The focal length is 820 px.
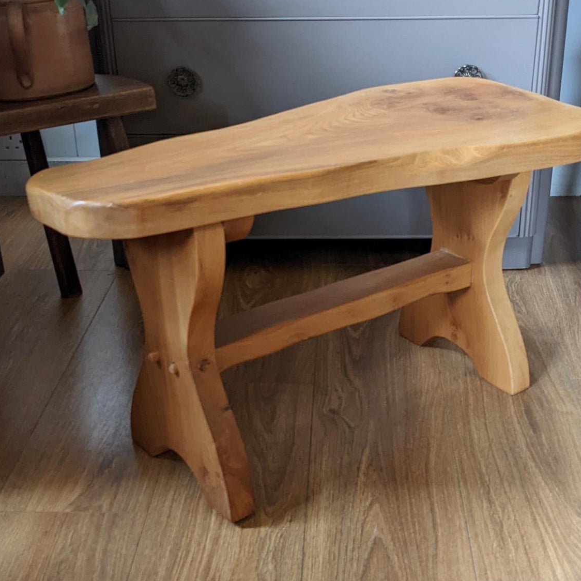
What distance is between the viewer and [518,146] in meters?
1.09

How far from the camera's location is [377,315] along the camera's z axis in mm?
1300

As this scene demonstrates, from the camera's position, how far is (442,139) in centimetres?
110

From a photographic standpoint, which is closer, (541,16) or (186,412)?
(186,412)

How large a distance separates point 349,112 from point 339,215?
61 centimetres

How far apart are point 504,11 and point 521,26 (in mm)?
46

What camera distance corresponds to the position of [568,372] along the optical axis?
4.81 ft

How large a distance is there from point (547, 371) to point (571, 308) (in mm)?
280

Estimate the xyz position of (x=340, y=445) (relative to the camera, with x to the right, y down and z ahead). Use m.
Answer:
(0.08, 0.24, 1.29)

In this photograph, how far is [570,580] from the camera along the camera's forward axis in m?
1.01

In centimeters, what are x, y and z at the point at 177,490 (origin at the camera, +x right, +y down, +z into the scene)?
(-17, 29, 121)

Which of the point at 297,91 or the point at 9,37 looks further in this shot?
the point at 297,91

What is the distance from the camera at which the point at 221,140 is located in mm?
1133

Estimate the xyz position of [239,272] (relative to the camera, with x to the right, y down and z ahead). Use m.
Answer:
(-0.12, -0.04, 1.94)

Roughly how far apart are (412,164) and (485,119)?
0.73 feet

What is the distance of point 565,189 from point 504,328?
110cm

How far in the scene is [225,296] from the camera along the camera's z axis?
1819mm

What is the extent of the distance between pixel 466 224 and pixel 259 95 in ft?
1.98

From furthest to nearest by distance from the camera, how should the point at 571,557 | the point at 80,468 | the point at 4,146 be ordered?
the point at 4,146
the point at 80,468
the point at 571,557

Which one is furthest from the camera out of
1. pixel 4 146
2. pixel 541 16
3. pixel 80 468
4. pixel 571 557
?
pixel 4 146

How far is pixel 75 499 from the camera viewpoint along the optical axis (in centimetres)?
120

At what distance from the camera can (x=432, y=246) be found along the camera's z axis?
145 cm
